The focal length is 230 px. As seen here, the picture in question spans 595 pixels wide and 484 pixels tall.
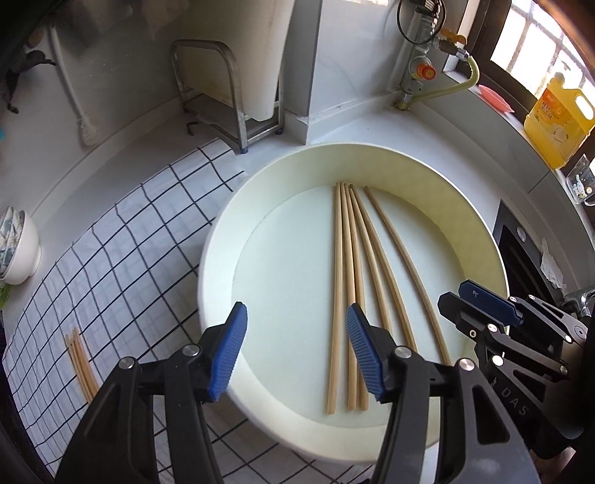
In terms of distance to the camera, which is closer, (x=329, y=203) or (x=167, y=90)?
(x=329, y=203)

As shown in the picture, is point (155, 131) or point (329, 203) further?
point (155, 131)

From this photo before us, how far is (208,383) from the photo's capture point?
0.062 meters

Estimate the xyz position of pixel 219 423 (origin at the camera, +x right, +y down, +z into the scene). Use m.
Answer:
(-0.075, 0.167, 0.165)

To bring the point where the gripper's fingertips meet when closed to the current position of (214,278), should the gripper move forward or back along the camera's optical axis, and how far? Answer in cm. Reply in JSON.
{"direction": "forward", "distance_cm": 2.7}

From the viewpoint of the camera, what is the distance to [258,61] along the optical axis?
0.575 feet

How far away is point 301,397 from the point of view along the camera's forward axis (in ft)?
0.534

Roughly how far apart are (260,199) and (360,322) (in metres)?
0.151

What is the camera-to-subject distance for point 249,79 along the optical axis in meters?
0.195

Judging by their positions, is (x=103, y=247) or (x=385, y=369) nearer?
(x=385, y=369)

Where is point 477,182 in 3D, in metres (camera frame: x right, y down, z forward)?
(0.364, -0.136, 0.338)

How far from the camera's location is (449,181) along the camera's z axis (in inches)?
8.13

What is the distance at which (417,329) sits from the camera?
193mm

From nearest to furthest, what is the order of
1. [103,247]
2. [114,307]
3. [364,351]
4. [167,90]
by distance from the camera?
1. [364,351]
2. [114,307]
3. [103,247]
4. [167,90]

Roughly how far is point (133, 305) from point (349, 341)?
233mm

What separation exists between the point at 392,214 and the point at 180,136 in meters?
0.362

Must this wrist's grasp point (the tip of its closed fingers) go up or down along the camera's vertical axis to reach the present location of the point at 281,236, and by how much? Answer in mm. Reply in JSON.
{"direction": "up", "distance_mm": 48}

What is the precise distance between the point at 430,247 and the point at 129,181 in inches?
17.37

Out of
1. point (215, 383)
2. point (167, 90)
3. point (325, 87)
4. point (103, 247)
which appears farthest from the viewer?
point (167, 90)

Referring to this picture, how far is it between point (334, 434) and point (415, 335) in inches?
4.73

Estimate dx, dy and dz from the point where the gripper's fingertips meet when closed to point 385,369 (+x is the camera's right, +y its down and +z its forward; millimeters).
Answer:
(31, 7, -63)

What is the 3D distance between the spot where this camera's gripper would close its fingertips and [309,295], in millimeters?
73

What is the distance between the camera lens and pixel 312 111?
0.951 ft

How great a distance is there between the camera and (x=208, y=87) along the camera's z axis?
10.11 inches

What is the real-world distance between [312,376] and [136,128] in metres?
0.486

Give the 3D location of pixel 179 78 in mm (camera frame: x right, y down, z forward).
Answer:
(-217, -317, 290)

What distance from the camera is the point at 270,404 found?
0.147 metres
